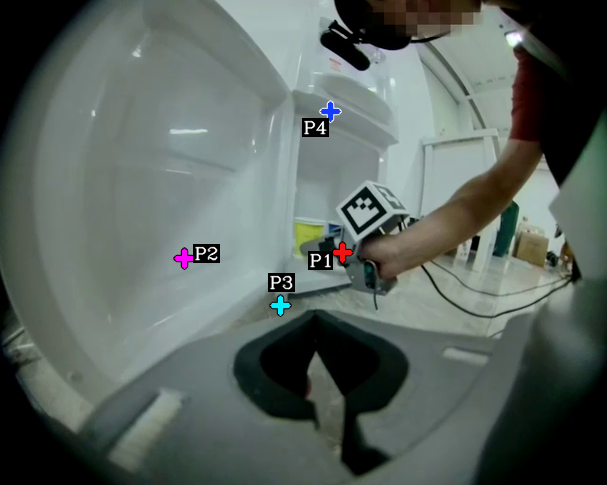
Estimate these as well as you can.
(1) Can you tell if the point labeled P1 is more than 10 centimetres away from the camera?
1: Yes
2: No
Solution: 1
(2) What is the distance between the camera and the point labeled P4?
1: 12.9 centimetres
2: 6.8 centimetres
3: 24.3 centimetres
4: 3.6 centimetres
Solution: 3
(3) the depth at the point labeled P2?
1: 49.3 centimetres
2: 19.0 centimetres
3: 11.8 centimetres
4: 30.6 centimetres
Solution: 3
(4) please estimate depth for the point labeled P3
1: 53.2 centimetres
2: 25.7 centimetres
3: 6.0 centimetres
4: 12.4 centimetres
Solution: 2
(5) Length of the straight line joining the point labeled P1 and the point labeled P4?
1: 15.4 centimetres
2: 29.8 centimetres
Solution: 2
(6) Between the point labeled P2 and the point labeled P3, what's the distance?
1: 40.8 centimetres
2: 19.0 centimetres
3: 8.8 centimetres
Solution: 2
